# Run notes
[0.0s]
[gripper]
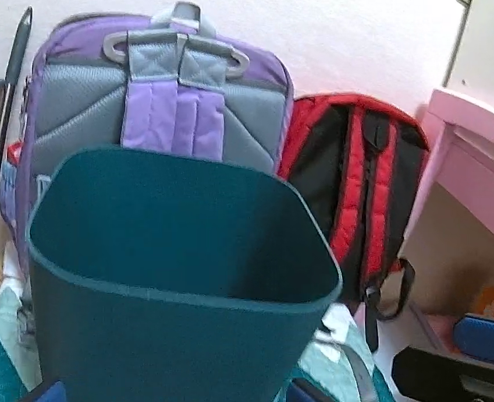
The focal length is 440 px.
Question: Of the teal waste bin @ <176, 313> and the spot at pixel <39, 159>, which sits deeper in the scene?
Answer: The spot at pixel <39, 159>

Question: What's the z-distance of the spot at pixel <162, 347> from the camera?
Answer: 24.8 centimetres

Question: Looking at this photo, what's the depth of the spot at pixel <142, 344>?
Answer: 24.5 centimetres

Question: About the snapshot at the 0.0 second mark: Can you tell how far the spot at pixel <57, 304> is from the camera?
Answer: 23.0 centimetres

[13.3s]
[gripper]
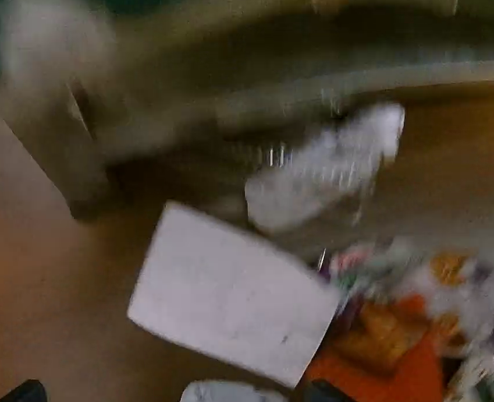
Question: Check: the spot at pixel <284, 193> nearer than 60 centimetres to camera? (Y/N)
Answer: Y

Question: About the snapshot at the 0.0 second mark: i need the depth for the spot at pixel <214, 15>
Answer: 60.1 centimetres

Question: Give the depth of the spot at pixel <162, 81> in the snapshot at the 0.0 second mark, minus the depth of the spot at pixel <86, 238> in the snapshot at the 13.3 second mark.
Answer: 12.3 centimetres

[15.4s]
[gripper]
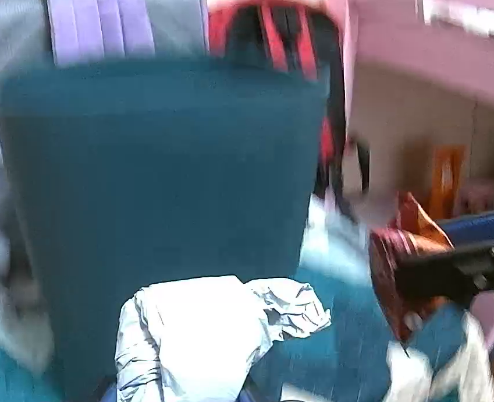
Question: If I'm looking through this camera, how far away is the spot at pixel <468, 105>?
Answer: 112.8 centimetres

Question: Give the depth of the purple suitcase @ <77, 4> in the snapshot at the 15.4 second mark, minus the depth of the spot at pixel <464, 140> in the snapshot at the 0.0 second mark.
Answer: -29.2 centimetres

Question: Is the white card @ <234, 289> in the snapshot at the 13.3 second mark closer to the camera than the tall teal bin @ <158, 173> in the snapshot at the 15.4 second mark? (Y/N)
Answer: N

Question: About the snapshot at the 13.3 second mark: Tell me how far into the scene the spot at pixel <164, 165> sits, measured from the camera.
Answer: 32.7 centimetres

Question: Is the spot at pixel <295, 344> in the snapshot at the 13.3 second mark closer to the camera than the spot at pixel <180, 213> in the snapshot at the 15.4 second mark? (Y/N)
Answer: N

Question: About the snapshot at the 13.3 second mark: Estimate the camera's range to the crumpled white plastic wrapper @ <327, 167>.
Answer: 33.0 centimetres

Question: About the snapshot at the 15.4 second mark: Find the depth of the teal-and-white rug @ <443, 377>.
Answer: 52.9 centimetres

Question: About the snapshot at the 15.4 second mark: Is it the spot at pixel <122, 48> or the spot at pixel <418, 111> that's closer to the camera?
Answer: The spot at pixel <122, 48>

